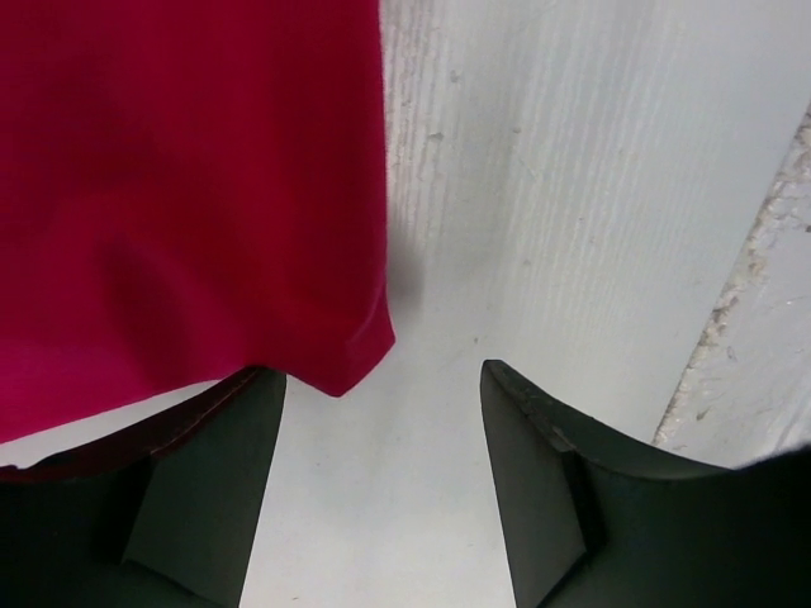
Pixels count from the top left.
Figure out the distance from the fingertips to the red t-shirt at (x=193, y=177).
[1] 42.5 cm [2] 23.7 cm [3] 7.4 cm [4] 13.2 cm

[3] 7.4 cm

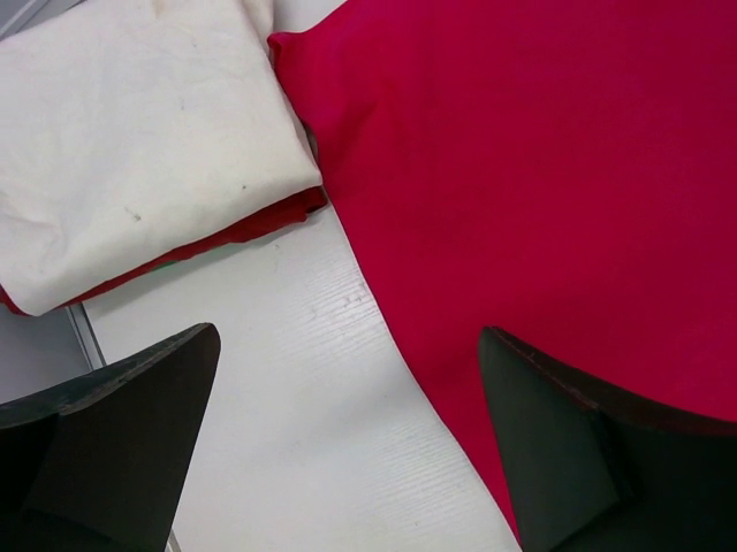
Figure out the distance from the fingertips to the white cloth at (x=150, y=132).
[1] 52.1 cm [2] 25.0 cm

[2] 25.0 cm

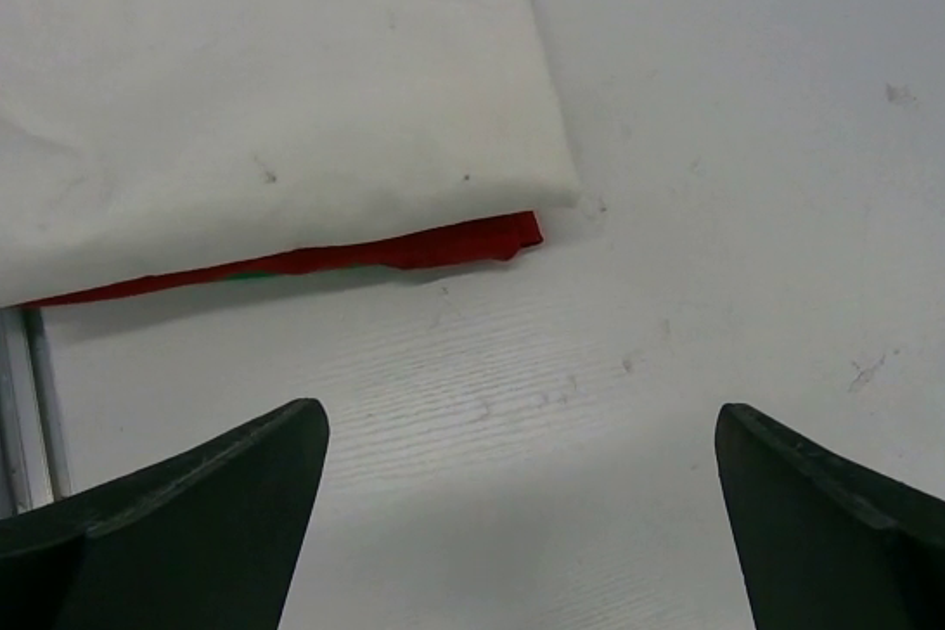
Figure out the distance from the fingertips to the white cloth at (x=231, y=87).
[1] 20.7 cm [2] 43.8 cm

[1] 20.7 cm

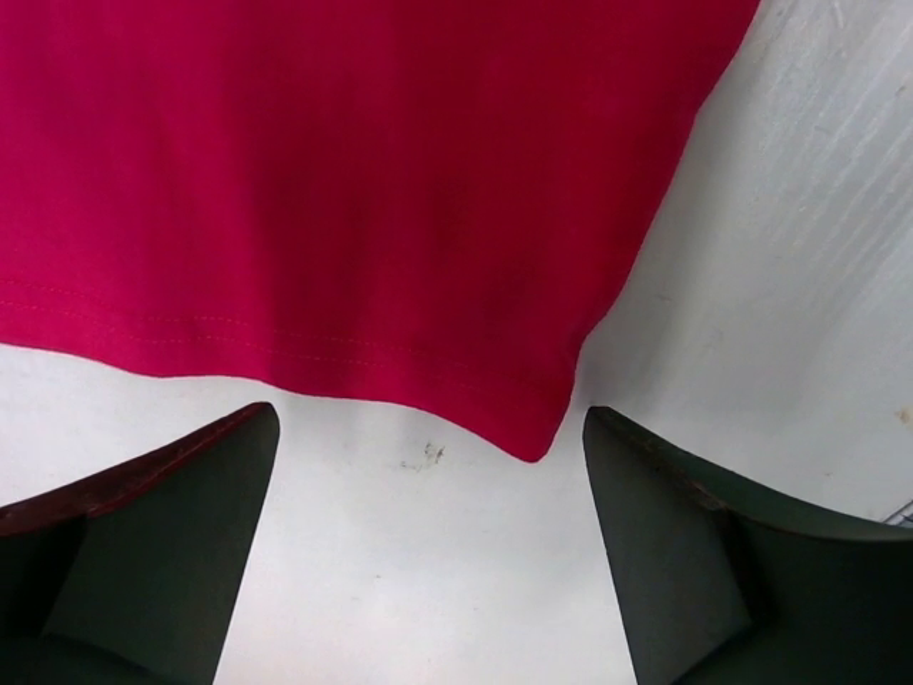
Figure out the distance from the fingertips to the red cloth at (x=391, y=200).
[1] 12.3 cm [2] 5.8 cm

[2] 5.8 cm

